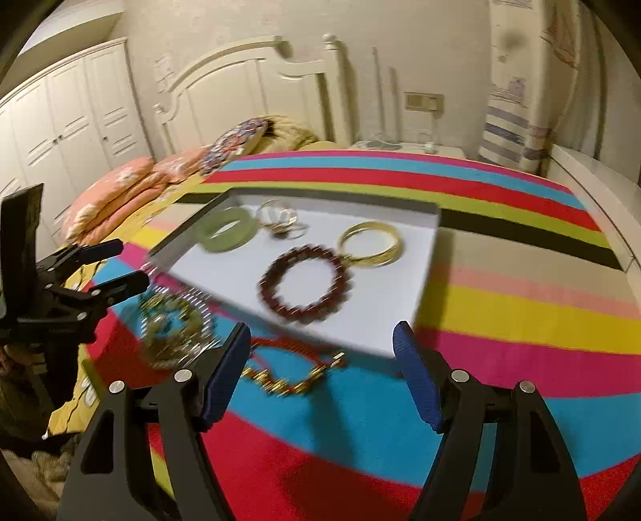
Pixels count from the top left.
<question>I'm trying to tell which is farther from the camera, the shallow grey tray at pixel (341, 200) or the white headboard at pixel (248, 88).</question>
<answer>the white headboard</answer>
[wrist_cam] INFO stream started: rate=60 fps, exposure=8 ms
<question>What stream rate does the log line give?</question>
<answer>60 fps</answer>
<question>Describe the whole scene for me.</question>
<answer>A bedroom with a bright striped cloth in the foreground, on which sits a shallow grey tray with a white base holding several bracelets and bangles. More beaded jewellery lies on the cloth beside the tray, and black gripper fingers show at the bottom and left edges. Behind are a bed with a white headboard and pillows, white wardrobe doors and a patterned curtain.</answer>
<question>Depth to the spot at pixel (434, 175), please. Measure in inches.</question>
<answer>14 in</answer>
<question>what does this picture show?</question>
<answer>A gripper's view of a tray of bracelets and bangles on a striped cloth in a bedroom, with more jewellery lying beside the tray.</answer>
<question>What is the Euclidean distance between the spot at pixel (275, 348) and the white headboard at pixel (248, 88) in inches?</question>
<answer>55 in</answer>
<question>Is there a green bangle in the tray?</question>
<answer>Yes, a pale green bangle is in the tray.</answer>
